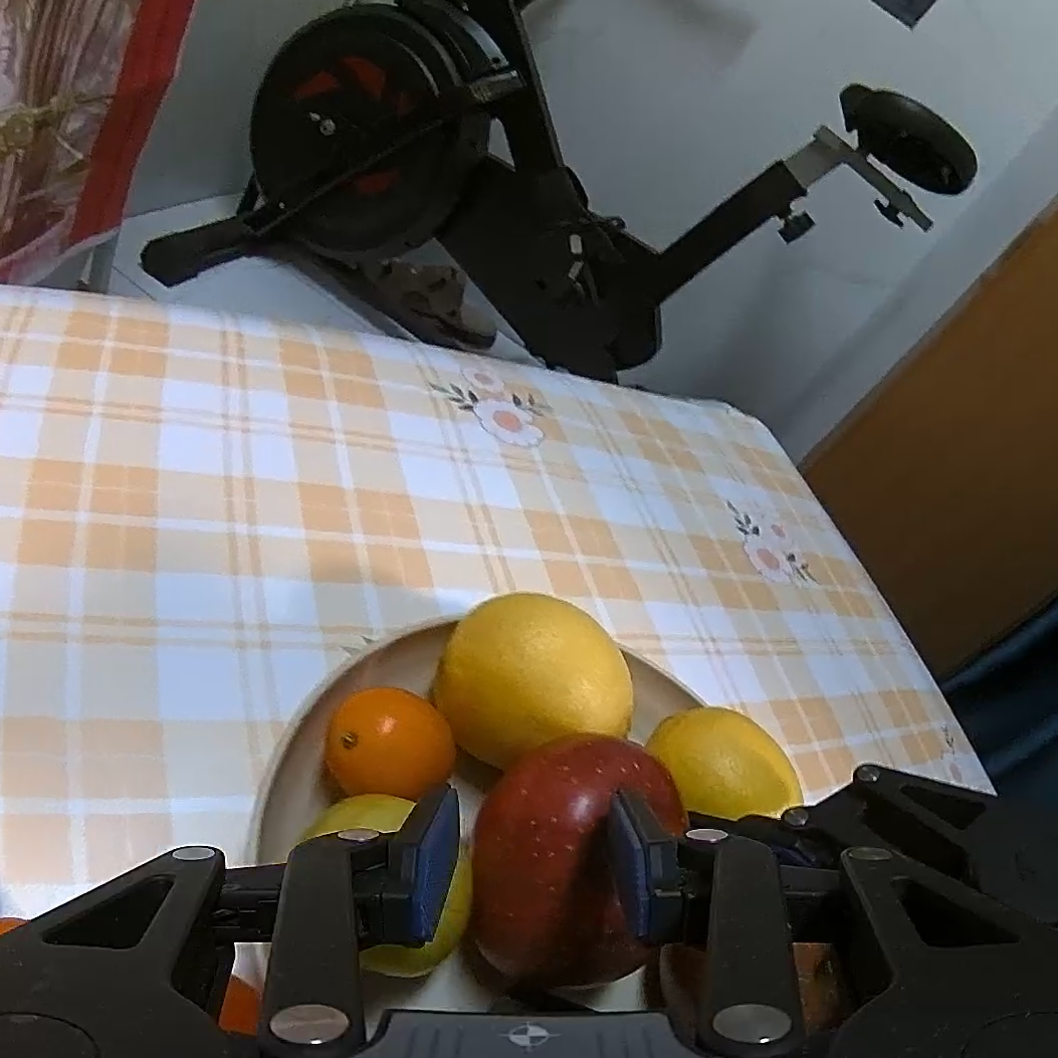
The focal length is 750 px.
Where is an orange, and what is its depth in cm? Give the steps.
Location: (392, 745)
Endpoints: (328, 737), (454, 748)
Apparent span = √((454 - 328)² + (748 - 737)²) = 126 px
Physical span ≈ 3.4 cm
Depth = focal length × physical span / apparent span = 750 × 3.4 / 126 = 20.2 cm
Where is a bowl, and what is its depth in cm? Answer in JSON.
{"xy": [296, 790], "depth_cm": 18.6}
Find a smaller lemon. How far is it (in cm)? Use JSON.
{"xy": [732, 772], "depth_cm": 22.4}
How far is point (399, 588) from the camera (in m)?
0.274
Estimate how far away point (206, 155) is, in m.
1.114
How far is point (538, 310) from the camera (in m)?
1.100
